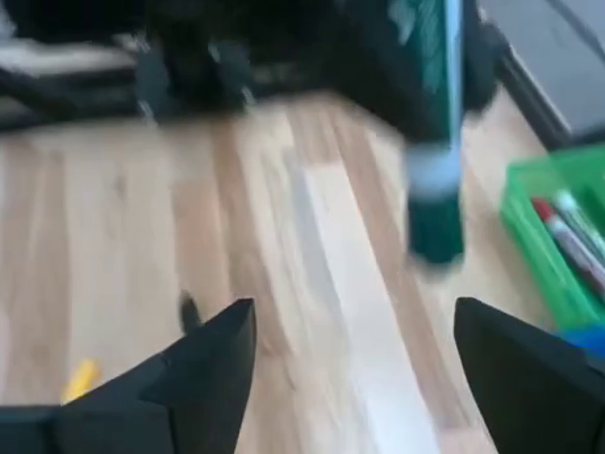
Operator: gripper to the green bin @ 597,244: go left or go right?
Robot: Pretty sure it's right.
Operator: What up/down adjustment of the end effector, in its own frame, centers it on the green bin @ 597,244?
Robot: Move 8.0 centimetres down.
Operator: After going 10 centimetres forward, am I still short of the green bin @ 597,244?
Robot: Yes
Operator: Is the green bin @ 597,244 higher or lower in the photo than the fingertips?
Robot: The green bin @ 597,244 is higher in the photo.
